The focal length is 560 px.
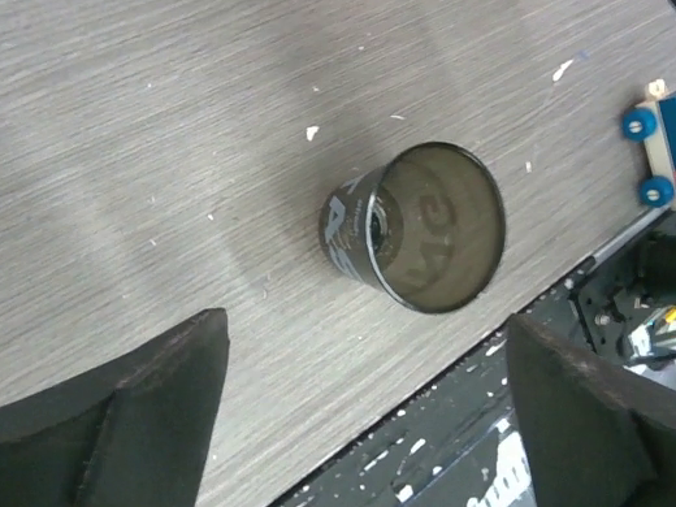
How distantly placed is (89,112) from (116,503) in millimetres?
259

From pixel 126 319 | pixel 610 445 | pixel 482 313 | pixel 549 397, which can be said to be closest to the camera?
pixel 610 445

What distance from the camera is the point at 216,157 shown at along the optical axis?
329mm

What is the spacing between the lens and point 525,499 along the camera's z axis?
0.441m

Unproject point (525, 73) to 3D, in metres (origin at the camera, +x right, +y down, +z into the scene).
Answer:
(0.148, -0.141, 0.431)

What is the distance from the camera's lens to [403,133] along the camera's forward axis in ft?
1.260

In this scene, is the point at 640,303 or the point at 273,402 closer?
the point at 273,402

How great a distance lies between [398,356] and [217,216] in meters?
0.156

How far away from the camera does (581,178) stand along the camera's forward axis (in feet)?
1.517

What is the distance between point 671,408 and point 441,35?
0.364 metres

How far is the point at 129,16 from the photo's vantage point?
1.008 feet

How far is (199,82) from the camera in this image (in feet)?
1.064

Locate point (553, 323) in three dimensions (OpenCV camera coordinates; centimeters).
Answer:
(17.8, 5.7, 45.1)

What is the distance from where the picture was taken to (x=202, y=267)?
328mm

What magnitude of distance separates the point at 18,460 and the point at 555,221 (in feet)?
1.461

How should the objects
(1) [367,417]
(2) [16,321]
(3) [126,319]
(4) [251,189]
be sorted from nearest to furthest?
(2) [16,321] < (3) [126,319] < (4) [251,189] < (1) [367,417]

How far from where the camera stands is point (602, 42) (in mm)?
469

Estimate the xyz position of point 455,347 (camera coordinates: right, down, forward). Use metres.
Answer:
(0.087, 0.069, 0.410)

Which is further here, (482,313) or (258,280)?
(482,313)

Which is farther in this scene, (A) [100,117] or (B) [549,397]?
(A) [100,117]

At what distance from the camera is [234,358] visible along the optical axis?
1.108 ft

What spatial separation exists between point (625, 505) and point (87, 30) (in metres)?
0.318

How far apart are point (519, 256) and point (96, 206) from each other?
0.989 feet
